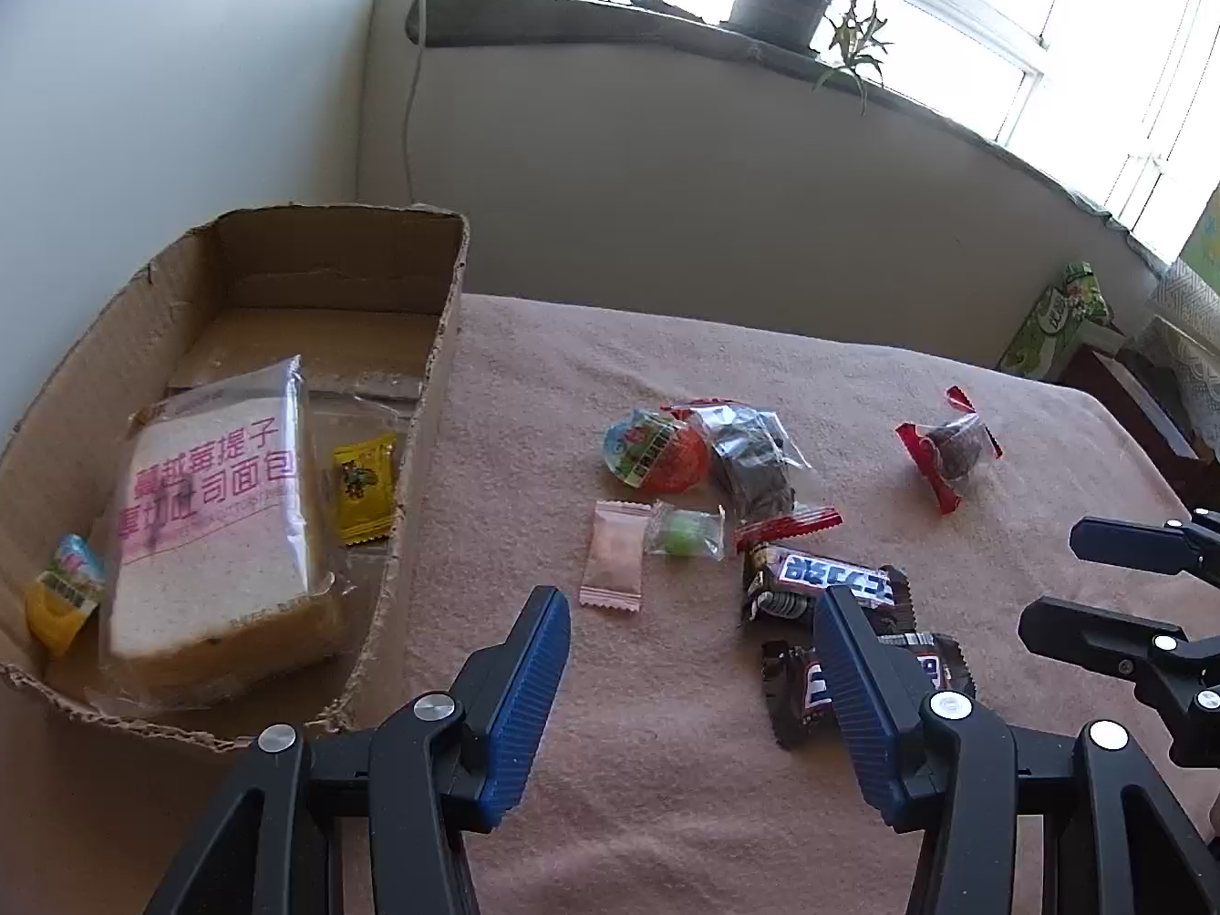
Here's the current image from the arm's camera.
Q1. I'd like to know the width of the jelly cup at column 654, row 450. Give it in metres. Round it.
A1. About 0.05 m, judging by the image.

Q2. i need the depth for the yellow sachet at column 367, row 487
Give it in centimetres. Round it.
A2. Approximately 18 cm.

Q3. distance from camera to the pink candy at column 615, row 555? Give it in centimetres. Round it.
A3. Roughly 21 cm.

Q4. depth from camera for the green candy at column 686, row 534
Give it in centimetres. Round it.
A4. It's roughly 21 cm from the lens.

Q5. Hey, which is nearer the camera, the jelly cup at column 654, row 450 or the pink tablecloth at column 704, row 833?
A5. That's the pink tablecloth.

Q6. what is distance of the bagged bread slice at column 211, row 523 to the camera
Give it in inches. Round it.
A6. Estimated at 5 in.

